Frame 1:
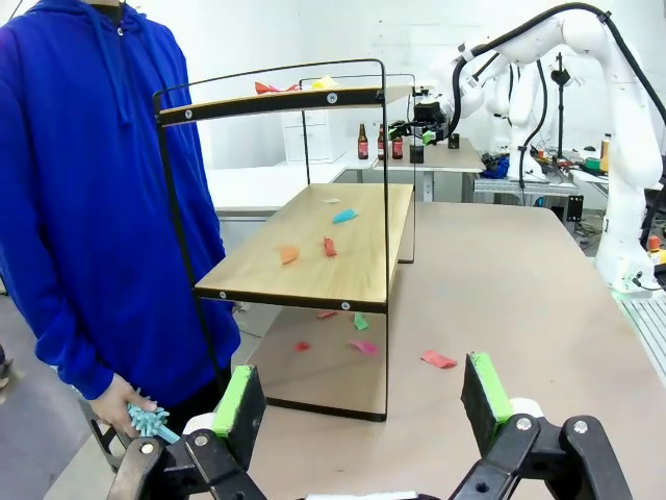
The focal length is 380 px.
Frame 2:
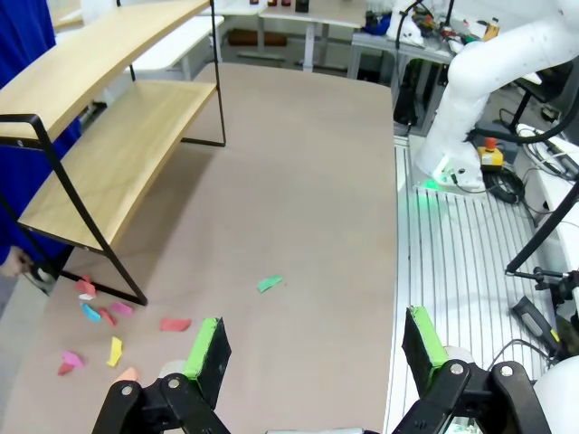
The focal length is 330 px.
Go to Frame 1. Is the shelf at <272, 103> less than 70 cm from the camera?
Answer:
Yep
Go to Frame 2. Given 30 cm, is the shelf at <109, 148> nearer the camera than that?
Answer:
Nope
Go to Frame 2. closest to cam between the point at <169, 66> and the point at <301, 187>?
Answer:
point at <301, 187>
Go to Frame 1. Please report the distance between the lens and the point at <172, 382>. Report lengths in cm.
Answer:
62.2
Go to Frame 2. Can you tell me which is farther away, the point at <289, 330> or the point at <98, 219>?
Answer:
point at <289, 330>
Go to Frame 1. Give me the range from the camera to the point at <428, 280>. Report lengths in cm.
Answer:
67.8
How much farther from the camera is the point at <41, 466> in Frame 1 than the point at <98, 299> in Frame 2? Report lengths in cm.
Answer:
51.9
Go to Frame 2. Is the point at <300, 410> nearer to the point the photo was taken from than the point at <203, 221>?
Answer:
Yep
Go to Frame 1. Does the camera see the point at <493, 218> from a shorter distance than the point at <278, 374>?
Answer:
Nope
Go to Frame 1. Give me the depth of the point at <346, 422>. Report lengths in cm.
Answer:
40.0
